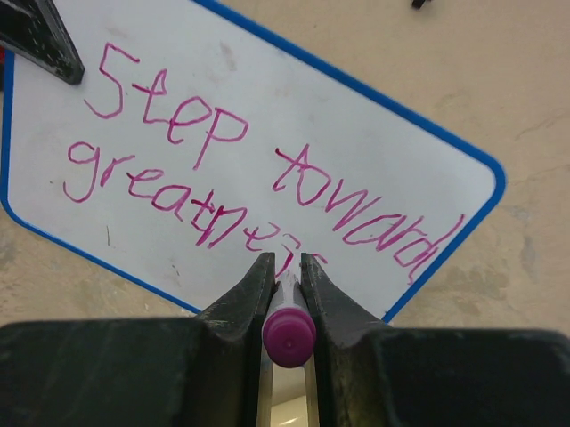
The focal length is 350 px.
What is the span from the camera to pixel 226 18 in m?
0.18

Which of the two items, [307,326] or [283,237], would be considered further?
[283,237]

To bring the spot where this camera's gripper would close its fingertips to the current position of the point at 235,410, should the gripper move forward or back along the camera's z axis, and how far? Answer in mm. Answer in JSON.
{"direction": "back", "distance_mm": 89}

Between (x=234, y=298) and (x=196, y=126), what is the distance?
147 millimetres

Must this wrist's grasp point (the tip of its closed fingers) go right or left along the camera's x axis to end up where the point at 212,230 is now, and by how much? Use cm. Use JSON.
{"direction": "left", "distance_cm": 5.5}

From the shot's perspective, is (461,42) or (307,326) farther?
(461,42)

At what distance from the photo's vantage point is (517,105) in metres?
0.32

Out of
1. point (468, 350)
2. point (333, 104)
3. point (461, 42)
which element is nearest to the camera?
point (468, 350)

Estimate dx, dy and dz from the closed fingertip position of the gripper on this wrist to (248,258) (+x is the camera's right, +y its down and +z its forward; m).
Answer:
(-0.030, 0.011, 0.103)

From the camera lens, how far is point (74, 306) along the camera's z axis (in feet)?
0.93

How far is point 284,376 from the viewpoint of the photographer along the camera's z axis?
29.2 centimetres

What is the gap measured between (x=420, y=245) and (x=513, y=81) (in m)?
0.22

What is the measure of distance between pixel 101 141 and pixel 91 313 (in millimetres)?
145

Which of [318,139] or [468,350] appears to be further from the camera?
[318,139]

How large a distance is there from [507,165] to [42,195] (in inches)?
15.36

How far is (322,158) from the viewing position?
0.21 m

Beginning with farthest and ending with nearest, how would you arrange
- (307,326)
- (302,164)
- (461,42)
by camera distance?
(461,42) → (302,164) → (307,326)

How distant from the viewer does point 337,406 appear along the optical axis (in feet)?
0.20

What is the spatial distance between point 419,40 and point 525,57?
10.3 centimetres

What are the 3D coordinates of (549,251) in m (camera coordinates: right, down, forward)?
(0.235, 0.029, 0.315)

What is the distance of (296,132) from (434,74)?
19.0 cm

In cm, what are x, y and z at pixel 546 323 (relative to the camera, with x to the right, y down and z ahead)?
(22.8, 9.4, 31.0)

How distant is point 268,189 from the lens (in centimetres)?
22.5

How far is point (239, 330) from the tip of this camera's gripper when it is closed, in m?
0.07

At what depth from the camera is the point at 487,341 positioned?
0.03 metres

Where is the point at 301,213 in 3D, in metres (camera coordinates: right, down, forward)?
(0.006, -0.003, 0.228)

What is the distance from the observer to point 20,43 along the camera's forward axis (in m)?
0.20
